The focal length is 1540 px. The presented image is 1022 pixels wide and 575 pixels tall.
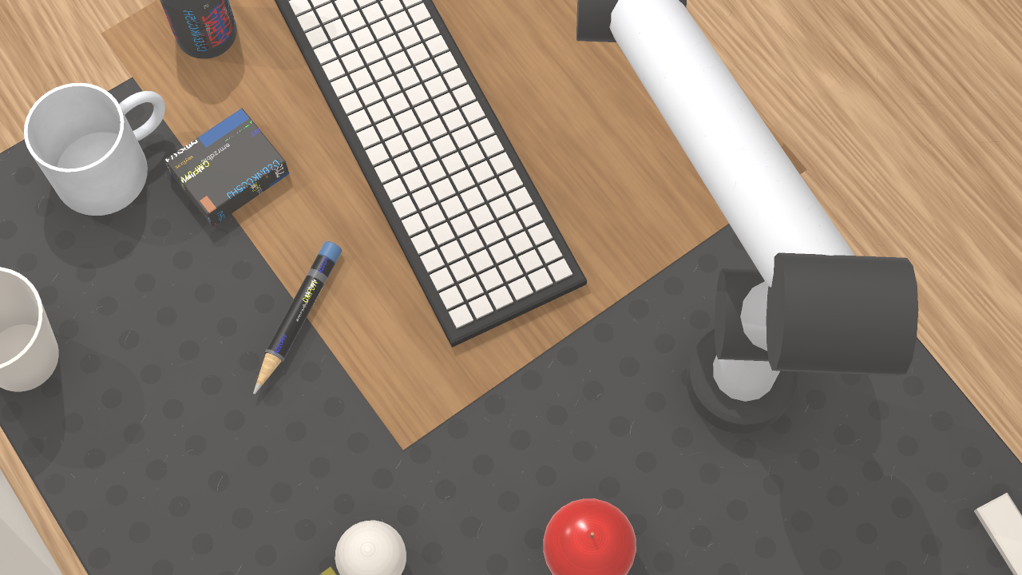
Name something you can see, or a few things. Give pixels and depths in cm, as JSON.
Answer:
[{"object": "ball", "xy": [370, 550], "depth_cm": 120.3}, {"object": "mug", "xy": [84, 138], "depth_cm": 139.0}]

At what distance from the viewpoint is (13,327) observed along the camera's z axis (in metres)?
1.325

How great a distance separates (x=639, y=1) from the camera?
3.451 ft

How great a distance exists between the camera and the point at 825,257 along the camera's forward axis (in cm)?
88.2

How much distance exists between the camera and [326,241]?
134.0 cm

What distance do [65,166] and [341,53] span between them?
0.268 meters

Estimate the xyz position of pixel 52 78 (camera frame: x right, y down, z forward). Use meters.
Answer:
(-0.634, -0.289, 2.129)

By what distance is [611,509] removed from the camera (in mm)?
1215

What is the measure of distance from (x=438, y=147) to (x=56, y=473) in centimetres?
43.0

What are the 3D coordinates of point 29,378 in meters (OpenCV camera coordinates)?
(-0.400, 0.076, 1.278)

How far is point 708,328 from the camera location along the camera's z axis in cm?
132.9

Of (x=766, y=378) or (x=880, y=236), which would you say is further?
(x=880, y=236)

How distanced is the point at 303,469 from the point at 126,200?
294mm

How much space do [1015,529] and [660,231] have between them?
1.268 ft

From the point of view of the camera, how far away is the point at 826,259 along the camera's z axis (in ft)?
2.879

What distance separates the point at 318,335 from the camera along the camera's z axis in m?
1.327

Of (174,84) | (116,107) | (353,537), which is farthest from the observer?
(174,84)

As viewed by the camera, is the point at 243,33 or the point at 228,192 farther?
the point at 243,33
